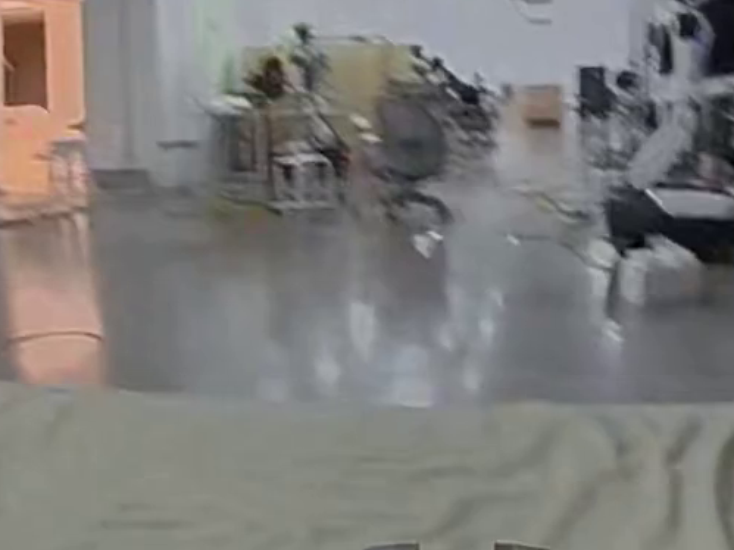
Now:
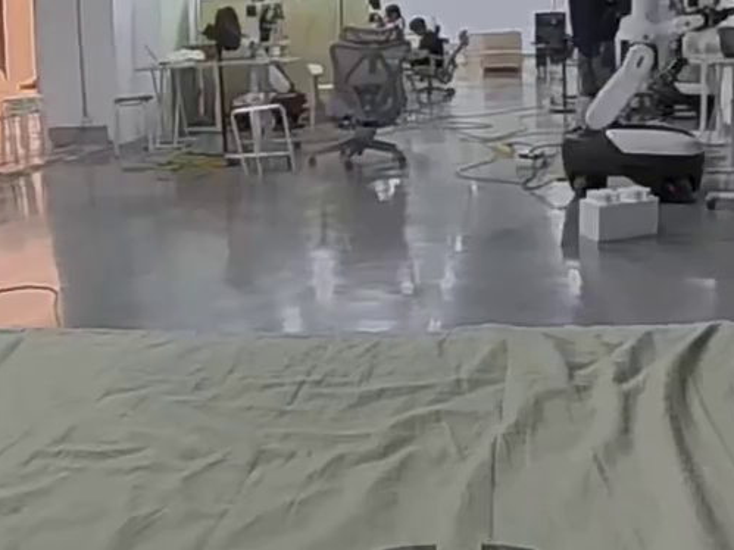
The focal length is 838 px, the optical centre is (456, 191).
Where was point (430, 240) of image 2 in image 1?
[471, 297]
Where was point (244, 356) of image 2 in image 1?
[299, 430]
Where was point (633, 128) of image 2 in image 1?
[675, 188]
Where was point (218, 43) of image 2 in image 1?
[263, 91]
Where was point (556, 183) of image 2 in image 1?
[598, 242]
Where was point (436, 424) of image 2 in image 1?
[489, 505]
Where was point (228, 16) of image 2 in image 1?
[273, 65]
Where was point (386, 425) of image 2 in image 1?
[441, 505]
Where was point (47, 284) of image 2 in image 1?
[90, 329]
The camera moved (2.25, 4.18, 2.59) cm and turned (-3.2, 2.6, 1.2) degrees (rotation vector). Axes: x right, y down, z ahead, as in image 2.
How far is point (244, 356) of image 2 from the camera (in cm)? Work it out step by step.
Same point in image 1: (299, 430)
Lens distortion: too large to triangulate
Depth ≈ 96.6 cm
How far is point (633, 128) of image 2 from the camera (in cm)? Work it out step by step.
Same point in image 1: (675, 188)
Lens distortion: small
With the camera's turn undone = (675, 188) rotated by (3.2, -2.6, -1.2) degrees = (635, 137)
Disparity in y = 137 − 128 = 9 px, too small to triangulate
Depth ≈ 413.5 cm
